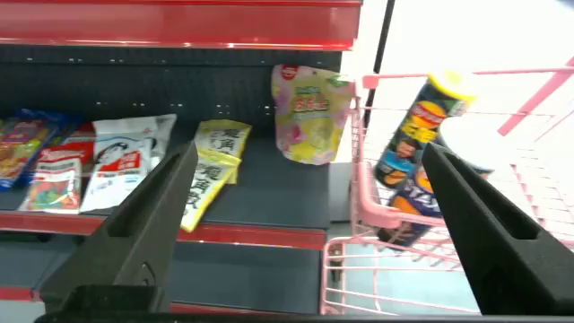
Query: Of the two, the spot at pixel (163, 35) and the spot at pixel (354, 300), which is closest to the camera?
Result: The spot at pixel (163, 35) is in front.
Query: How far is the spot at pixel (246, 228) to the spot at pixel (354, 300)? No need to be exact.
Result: Estimated: 60 cm.
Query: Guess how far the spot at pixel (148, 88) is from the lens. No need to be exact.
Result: 71 cm or so.
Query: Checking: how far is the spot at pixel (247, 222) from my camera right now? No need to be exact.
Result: About 58 cm.
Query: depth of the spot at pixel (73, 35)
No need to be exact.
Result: The depth is 27 cm.
